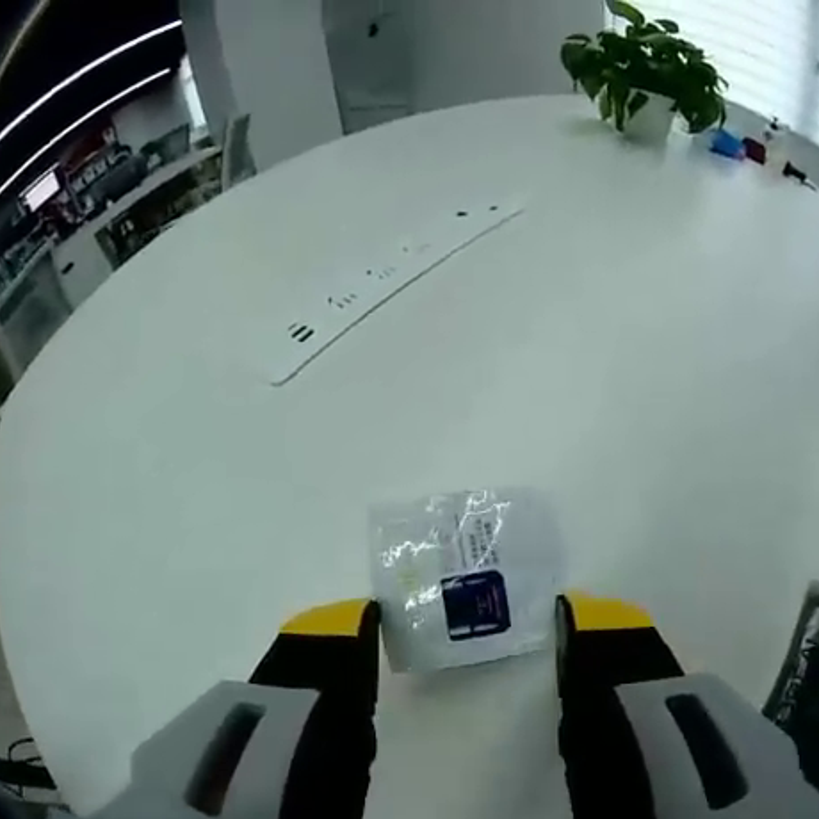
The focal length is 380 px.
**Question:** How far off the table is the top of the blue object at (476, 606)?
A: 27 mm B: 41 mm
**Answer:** B: 41 mm

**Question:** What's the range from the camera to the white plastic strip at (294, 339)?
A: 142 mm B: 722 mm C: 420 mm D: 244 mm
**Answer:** D: 244 mm

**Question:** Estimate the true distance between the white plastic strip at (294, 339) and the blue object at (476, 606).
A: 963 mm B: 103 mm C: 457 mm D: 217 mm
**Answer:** D: 217 mm

